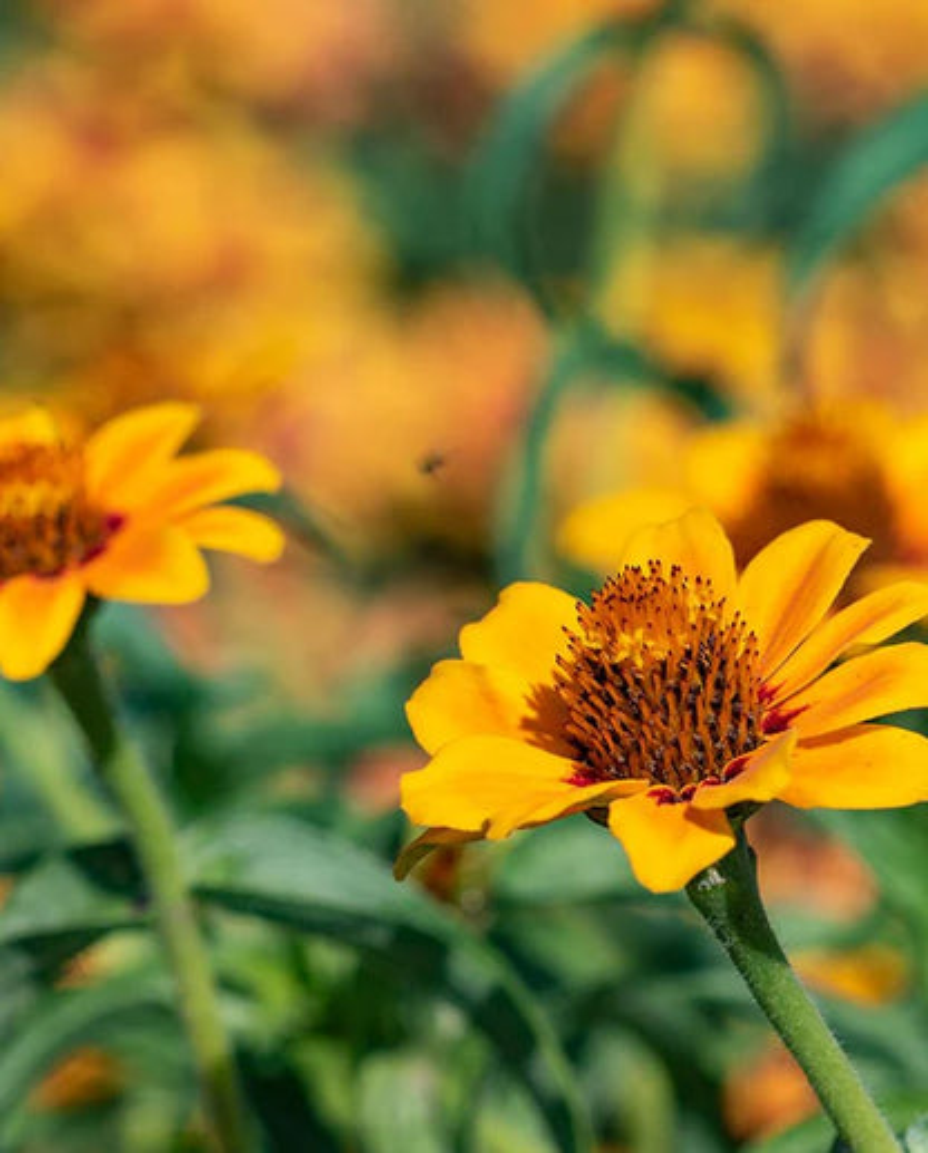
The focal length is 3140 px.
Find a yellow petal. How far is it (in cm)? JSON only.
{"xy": [498, 788], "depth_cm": 21.1}
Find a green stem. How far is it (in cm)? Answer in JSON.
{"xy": [161, 886], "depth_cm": 25.7}
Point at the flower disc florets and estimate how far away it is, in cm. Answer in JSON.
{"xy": [661, 683], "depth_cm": 22.4}
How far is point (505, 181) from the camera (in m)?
0.341
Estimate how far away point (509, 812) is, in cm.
20.5
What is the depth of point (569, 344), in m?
0.336
